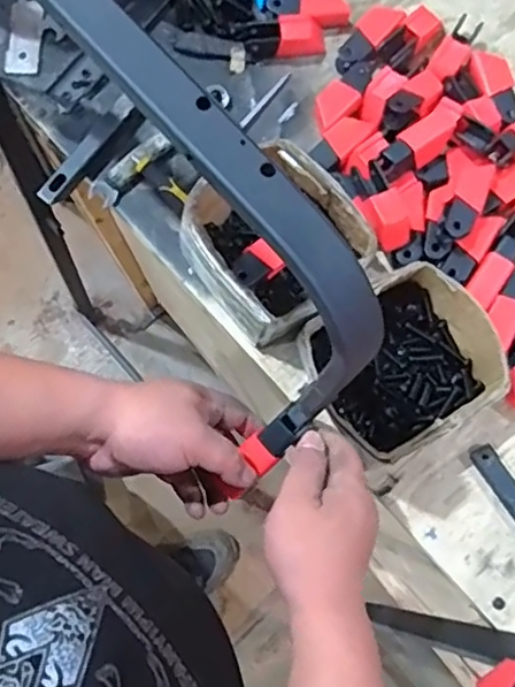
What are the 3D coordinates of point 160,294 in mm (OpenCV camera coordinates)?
(-183, -92, 1259)

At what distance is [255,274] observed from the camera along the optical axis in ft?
2.06

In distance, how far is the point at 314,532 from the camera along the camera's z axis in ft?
1.45

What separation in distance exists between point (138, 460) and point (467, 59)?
550mm

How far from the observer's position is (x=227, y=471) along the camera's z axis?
1.549 ft

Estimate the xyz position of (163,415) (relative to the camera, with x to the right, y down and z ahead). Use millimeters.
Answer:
(-62, 48, 443)

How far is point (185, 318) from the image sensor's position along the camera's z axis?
1.26 m

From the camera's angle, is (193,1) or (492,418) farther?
(193,1)

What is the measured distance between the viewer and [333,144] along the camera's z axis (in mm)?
683

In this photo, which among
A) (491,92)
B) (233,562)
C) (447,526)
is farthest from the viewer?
(233,562)

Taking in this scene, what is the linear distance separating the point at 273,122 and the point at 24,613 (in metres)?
0.57

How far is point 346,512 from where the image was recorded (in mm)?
452

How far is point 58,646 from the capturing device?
0.28 meters

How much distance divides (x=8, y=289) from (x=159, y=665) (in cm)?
131.6

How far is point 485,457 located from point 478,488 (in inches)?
1.21

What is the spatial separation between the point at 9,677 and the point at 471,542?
0.47 meters

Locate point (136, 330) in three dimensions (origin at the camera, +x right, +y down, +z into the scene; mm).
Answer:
(-263, -27, 1451)

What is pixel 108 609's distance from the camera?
0.31 m

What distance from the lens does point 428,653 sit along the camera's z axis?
130.4cm

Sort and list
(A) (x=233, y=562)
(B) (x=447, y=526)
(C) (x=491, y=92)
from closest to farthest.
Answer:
(B) (x=447, y=526)
(C) (x=491, y=92)
(A) (x=233, y=562)

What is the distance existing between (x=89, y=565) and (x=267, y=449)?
0.643 ft

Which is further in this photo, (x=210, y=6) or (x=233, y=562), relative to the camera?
(x=233, y=562)
